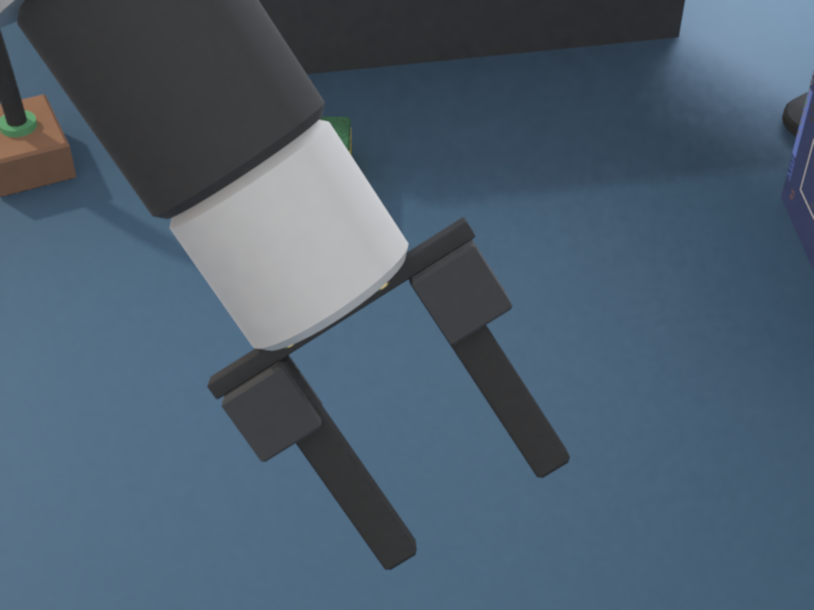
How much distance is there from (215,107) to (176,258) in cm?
43.7

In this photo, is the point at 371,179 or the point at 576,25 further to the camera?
the point at 576,25

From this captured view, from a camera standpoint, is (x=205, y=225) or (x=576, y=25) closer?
(x=205, y=225)

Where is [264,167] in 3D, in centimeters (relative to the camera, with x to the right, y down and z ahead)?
(-4.2, -4.0, 37.1)

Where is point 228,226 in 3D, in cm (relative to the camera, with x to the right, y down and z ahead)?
(-5.2, -2.3, 37.3)

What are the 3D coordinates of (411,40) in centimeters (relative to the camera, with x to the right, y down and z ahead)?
(0.3, -19.5, 93.7)

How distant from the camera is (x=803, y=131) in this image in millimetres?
788

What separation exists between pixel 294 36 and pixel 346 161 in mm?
552

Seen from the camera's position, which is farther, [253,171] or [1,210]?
[1,210]

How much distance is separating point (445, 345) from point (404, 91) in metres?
0.262

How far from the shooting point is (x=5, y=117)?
0.830 meters

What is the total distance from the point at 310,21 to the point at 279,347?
563mm

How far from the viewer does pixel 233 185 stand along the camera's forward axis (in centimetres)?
37.1

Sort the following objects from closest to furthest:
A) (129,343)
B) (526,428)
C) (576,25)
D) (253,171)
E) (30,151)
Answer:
(253,171)
(526,428)
(129,343)
(30,151)
(576,25)

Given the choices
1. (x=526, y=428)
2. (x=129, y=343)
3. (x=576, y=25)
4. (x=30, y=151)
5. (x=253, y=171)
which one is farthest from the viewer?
(x=576, y=25)

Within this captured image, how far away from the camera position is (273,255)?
0.375 meters

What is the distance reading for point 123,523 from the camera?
64.0 centimetres

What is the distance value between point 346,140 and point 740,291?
0.267m

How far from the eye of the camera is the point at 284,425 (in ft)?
1.336

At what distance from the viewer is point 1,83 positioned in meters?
0.805

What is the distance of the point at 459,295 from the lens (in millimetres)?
399

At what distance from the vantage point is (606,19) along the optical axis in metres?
0.957

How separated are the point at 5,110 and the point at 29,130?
0.020 m
